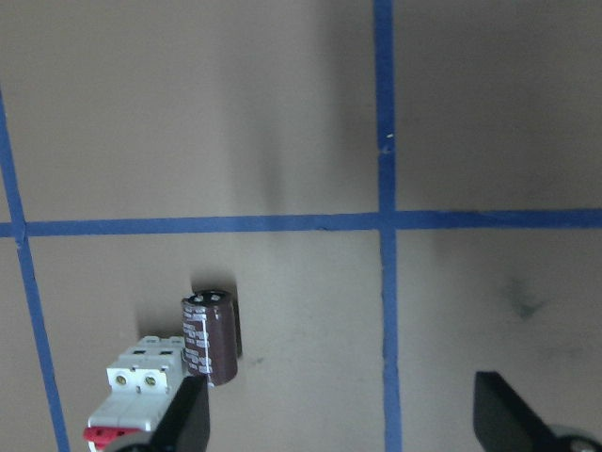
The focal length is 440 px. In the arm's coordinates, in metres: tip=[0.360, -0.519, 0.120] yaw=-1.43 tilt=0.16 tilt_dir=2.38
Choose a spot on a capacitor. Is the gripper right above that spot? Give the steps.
Capacitor: pixel (208, 311)
Spot straight below the gripper: (346, 281)
Error right in the picture ≈ -0.083 m
Error up in the picture ≈ -0.015 m
Picture right, in the arm's axes = (cos(yaw), sin(yaw)) = (cos(-1.43), sin(-1.43)) = (0.140, -0.990)
Picture up, in the arm's axes = (-sin(yaw), cos(yaw)) = (0.990, 0.140)
Move = error right · picture right + error up · picture up = -0.083 · (0.140, -0.990) + (-0.015) · (0.990, 0.140) = (-0.026, 0.080) m
New position = tip + move = (0.360, -0.519) + (-0.026, 0.080) = (0.334, -0.439) m
Distance to move = √((-0.026)² + 0.080²) = 0.084 m
Lined up (within 0.02 m)? 0.084 ≥ 0.02, so no
